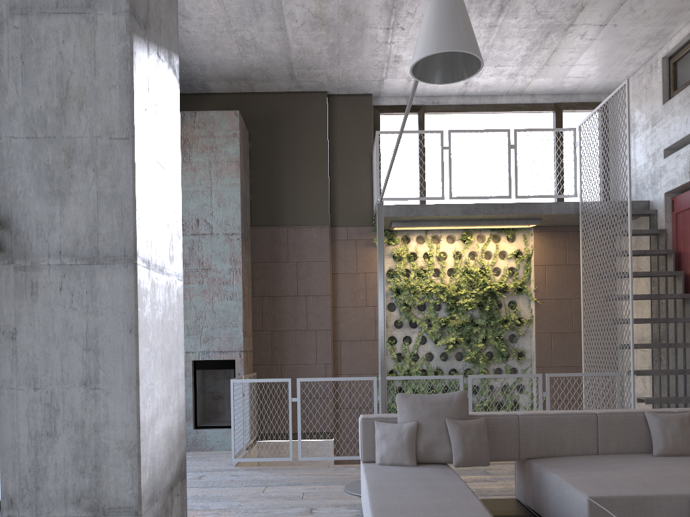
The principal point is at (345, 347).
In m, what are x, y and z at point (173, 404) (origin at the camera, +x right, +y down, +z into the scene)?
(-0.59, 0.20, 2.05)

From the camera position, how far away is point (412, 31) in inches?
279

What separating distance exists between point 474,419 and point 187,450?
463cm

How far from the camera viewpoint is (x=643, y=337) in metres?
8.17

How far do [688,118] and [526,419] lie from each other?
4.87 metres

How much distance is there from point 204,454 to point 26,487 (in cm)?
605

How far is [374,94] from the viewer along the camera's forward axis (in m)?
8.84

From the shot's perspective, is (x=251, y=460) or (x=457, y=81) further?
(x=251, y=460)

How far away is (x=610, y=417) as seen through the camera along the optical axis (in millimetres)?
4641

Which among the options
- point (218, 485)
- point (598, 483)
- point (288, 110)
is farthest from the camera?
point (288, 110)

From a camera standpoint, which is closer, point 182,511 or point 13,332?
point 13,332

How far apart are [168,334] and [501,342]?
747 centimetres

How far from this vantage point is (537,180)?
8.97 m

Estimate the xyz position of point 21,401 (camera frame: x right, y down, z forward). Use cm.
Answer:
(-93, 16, 170)

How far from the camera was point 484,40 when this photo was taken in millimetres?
7335

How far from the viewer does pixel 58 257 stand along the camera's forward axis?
1.70m

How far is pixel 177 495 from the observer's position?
81.8 inches

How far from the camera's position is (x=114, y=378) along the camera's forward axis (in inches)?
67.1

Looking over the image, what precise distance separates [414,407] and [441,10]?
104 inches

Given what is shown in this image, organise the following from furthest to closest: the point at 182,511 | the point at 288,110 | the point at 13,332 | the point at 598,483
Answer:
the point at 288,110
the point at 598,483
the point at 182,511
the point at 13,332

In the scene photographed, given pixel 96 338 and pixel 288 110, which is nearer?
pixel 96 338

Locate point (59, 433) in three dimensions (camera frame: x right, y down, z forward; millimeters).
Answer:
(-823, 248, 1705)

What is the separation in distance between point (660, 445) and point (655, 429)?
0.13m
